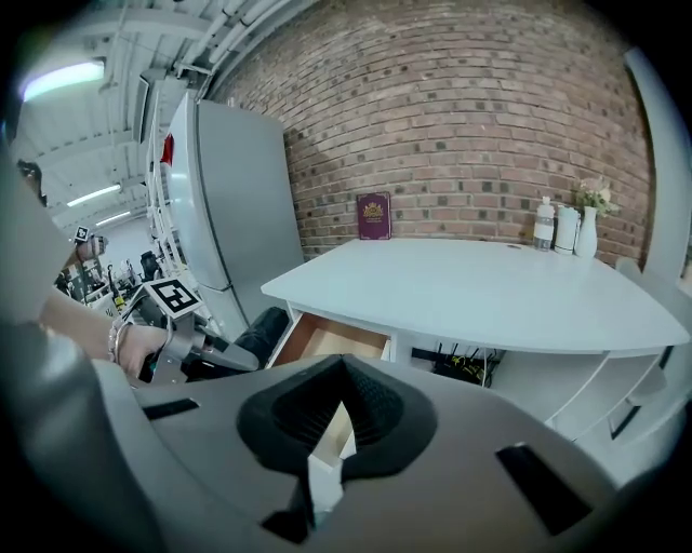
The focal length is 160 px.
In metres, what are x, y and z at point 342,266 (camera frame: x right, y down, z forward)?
(-0.007, -0.028, 0.493)

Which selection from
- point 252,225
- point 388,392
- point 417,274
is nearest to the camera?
point 388,392

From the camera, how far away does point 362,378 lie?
0.08 metres

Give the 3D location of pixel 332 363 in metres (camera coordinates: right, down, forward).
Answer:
(-0.007, 0.055, 0.095)

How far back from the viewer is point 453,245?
563mm

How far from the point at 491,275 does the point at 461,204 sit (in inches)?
16.67

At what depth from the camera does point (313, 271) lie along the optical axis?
18.85 inches

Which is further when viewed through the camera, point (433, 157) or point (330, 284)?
point (433, 157)

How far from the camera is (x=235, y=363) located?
18.1 cm

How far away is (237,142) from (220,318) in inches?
38.15

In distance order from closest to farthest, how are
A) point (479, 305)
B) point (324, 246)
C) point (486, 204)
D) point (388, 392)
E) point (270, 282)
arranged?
1. point (388, 392)
2. point (479, 305)
3. point (270, 282)
4. point (486, 204)
5. point (324, 246)

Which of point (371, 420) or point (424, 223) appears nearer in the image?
point (371, 420)

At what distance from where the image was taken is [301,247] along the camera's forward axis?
39.98 inches

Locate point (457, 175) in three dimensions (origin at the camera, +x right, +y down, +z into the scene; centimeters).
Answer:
(46.7, -41.3, 53.3)

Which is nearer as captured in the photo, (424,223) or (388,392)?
(388,392)

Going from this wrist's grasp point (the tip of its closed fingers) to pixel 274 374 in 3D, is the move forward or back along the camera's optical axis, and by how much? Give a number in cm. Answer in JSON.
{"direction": "back", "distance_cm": 3.1}

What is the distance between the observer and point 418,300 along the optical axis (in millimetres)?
272

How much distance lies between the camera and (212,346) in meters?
0.17

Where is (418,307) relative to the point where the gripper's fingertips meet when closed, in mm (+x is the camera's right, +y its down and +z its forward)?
(130, 0, 149)

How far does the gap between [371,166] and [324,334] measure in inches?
29.77

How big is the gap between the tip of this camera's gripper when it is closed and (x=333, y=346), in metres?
0.43

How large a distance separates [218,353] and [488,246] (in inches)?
32.29

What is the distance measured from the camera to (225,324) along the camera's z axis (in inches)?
33.41

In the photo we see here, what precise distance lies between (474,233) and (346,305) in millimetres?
675

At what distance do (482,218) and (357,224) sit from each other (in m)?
0.59

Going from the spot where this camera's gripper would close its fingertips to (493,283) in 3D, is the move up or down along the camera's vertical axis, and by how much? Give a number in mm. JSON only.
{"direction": "up", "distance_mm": 36}

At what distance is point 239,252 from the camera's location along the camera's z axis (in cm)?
65.0
